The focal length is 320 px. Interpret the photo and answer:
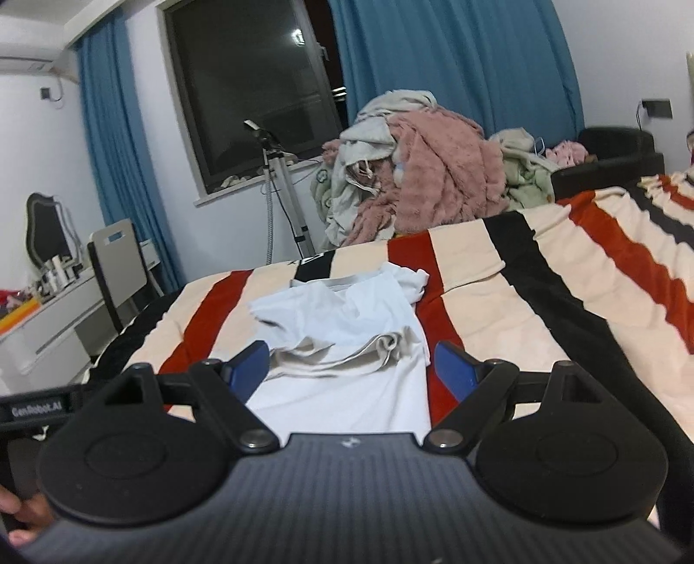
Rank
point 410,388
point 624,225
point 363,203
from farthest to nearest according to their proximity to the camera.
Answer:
point 363,203 > point 624,225 > point 410,388

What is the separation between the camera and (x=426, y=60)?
4.729 ft

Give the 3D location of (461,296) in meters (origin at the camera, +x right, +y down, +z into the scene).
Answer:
(0.164, 0.041, 0.465)

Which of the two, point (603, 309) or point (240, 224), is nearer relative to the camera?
point (603, 309)

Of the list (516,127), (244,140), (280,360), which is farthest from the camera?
(244,140)

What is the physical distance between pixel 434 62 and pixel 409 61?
0.144m

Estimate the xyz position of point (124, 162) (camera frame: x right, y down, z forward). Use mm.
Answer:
(-1440, -675, 1584)

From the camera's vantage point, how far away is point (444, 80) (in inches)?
58.33

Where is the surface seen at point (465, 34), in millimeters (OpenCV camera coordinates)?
(615, -1287, 1339)

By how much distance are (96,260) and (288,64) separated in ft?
4.872

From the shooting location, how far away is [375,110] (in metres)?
1.344

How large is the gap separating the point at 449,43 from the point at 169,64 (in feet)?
5.624

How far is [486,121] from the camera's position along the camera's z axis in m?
1.532

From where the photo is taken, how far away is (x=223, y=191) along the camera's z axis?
1.781 metres

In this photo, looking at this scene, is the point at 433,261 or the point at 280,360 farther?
the point at 433,261

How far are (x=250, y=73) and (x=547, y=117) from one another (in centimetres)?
180.3

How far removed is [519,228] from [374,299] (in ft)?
1.148

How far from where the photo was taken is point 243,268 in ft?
6.338

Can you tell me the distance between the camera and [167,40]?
4.805 ft

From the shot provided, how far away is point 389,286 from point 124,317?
1.725m

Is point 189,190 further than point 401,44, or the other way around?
point 189,190

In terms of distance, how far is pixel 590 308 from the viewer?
345mm

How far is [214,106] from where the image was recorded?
1.693 m
